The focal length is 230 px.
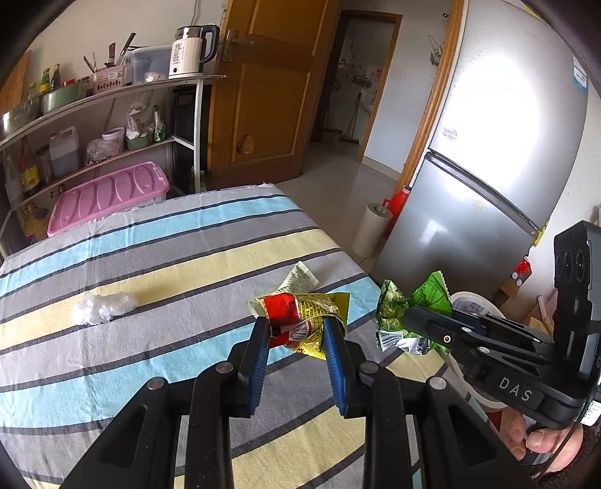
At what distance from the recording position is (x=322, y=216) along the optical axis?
1366 mm

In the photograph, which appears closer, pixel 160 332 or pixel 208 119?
pixel 160 332

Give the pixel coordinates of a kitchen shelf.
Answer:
(113, 94)

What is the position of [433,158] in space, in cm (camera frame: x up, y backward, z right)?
(34.7, -60.8, 44.7)

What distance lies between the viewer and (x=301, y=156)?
62.39 inches

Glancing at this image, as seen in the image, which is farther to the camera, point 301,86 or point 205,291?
point 301,86

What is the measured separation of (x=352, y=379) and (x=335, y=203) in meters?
1.54

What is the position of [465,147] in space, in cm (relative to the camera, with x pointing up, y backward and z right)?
(35.7, -50.6, 51.9)

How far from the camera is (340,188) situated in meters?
1.75

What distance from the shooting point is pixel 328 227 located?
1.29 m

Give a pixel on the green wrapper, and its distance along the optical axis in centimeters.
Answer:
(398, 305), 16.1 centimeters

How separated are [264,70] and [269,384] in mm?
1333

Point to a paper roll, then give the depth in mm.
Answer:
(370, 230), 1041 mm

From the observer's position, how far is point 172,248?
25.9 cm

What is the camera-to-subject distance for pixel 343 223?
1358 mm

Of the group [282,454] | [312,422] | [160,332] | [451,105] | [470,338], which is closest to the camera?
[470,338]

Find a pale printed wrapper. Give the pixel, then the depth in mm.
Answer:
(301, 277), 243 mm

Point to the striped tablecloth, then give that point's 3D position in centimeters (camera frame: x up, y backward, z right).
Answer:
[150, 263], at (-0.1, -23.3, -17.4)

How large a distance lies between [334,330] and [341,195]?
5.417ft

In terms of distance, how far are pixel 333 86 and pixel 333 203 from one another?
7.277 ft

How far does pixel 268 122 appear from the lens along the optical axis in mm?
1170

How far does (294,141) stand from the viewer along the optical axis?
4.680 feet

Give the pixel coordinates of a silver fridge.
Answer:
(488,151)
